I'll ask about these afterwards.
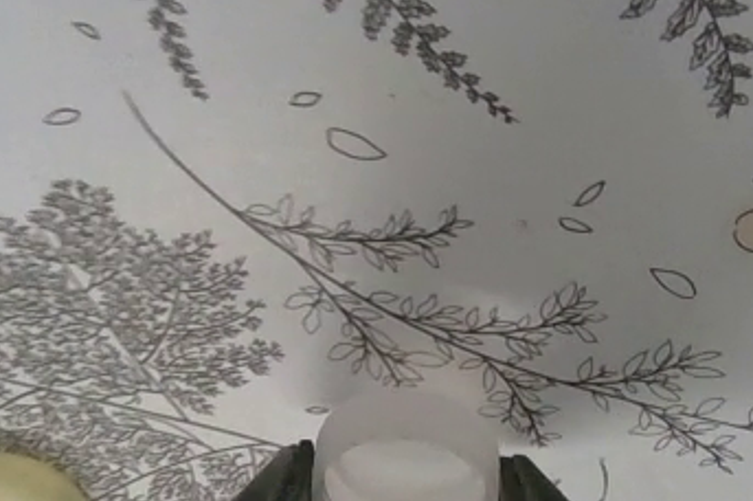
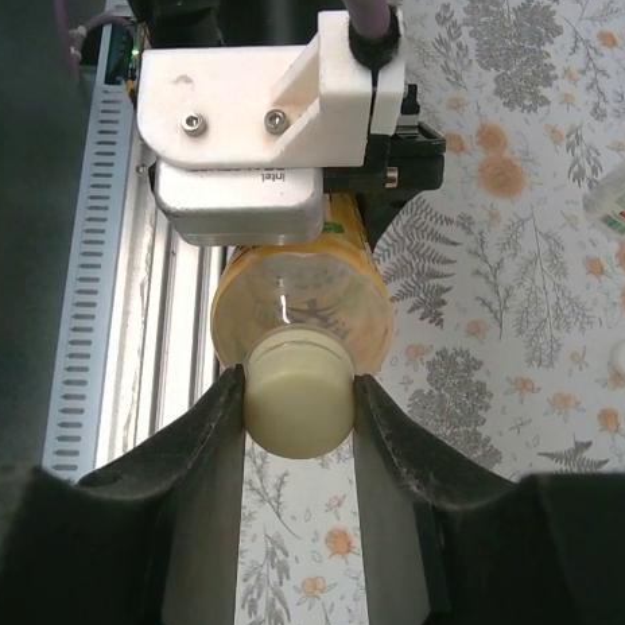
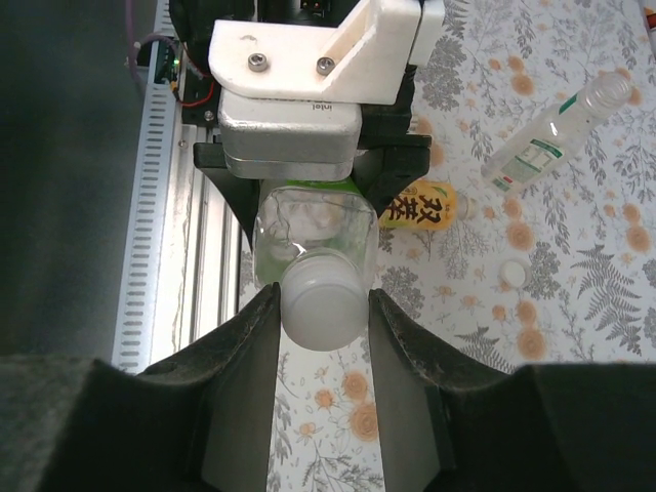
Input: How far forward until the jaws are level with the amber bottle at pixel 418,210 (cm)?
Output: 26.2 centimetres
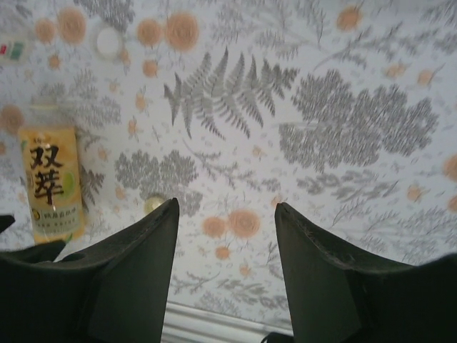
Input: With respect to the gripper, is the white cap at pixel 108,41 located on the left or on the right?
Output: left
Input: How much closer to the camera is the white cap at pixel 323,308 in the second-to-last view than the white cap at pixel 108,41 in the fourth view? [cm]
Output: 20.2 centimetres
